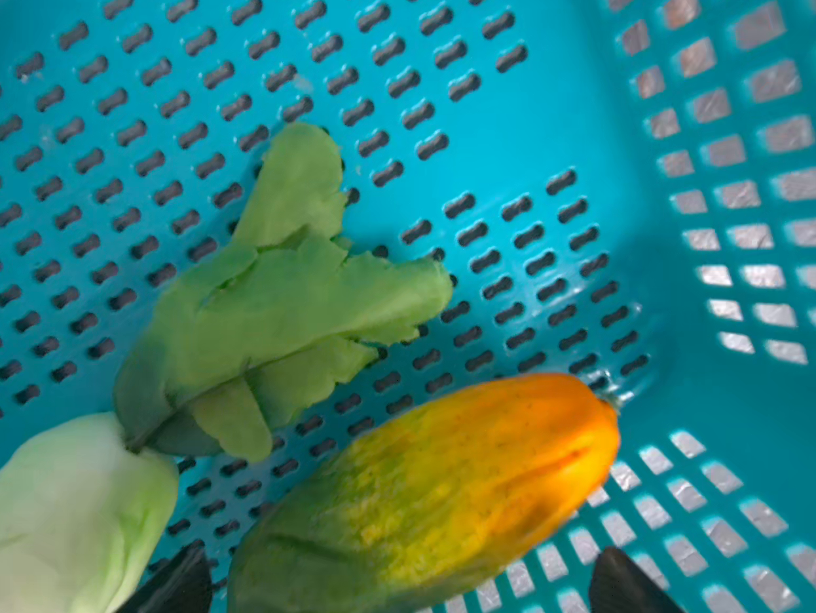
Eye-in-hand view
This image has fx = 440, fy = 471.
If the picture were gradually cropped from its right side, which of the green-orange fruit at (428, 503) or the cabbage would survive longer?
Answer: the cabbage
Suppose something hits the cabbage on the side opposite the green-orange fruit at (428, 503). Does the cabbage move right or left in the image?
Answer: right
